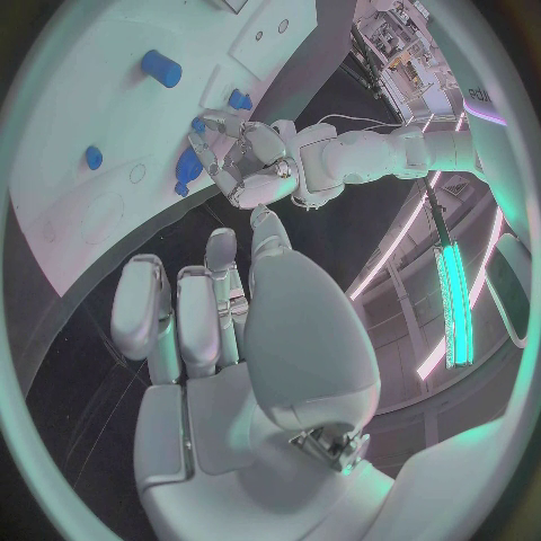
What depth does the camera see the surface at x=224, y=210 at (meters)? 0.823 meters
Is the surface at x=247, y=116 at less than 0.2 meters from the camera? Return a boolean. false
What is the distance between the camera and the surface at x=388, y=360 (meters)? 1.897 meters
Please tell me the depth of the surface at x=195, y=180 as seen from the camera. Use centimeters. 28.0 centimeters
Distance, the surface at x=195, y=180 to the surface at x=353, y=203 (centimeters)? 115.8 centimeters
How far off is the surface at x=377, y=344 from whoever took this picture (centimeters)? 214.2 centimeters
